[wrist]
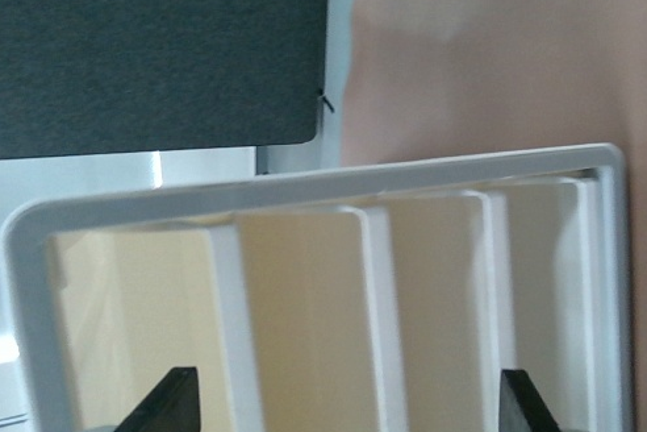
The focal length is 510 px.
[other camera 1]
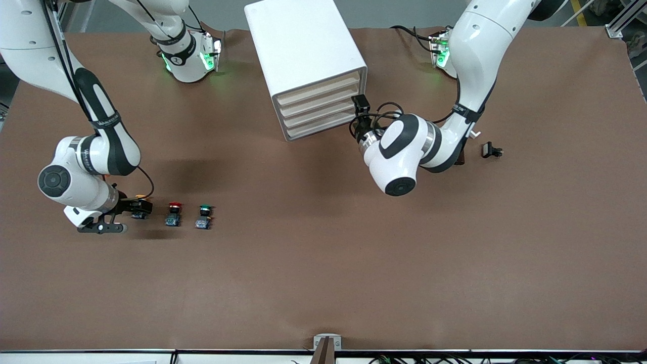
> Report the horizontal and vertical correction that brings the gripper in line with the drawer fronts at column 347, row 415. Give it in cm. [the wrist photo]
left by 0.5 / down by 4.1
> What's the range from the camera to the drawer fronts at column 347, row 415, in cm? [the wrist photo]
23.5
